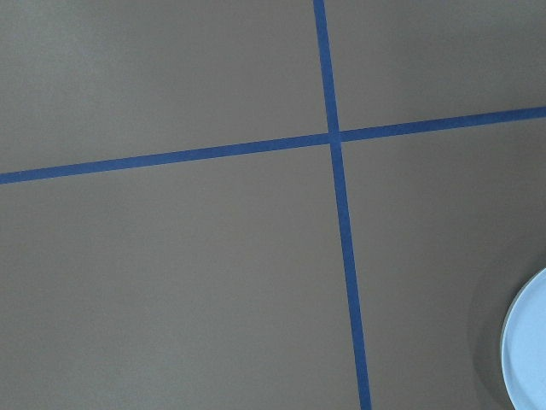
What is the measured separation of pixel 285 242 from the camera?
364mm

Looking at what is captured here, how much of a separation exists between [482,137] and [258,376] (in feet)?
0.968

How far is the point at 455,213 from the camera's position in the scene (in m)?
0.352

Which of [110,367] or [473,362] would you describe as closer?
[473,362]

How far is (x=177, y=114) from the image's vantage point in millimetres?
372

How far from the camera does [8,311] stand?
384mm

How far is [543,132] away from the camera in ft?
1.137

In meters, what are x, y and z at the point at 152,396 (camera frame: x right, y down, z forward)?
(-0.114, 0.179, 0.374)

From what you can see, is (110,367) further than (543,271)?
Yes

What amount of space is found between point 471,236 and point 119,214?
32.3 centimetres

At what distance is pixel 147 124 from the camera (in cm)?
37.4

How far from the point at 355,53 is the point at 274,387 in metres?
0.314

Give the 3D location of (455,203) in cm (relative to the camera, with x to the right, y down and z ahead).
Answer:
(16.2, -0.3, 35.2)

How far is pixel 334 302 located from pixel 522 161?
0.208 m

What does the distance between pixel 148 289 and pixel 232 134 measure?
6.53 inches

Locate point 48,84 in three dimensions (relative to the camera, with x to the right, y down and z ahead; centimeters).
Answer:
(-21.7, -11.8, 38.1)

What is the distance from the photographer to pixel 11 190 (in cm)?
38.4

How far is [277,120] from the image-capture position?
365 millimetres

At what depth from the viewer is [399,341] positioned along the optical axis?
356 millimetres

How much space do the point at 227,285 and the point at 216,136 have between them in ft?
0.457
